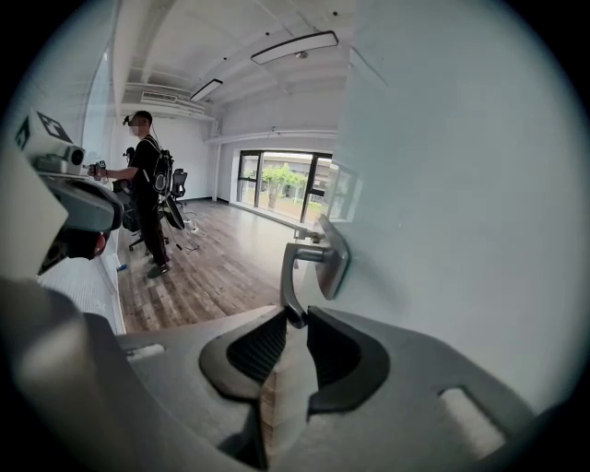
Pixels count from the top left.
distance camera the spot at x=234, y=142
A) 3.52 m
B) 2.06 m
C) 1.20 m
A
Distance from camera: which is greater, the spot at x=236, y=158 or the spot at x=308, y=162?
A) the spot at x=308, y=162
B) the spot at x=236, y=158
B
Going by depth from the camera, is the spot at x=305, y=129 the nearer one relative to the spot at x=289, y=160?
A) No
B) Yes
B
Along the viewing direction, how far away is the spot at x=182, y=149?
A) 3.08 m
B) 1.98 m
A
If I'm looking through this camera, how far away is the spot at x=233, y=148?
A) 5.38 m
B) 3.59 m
B
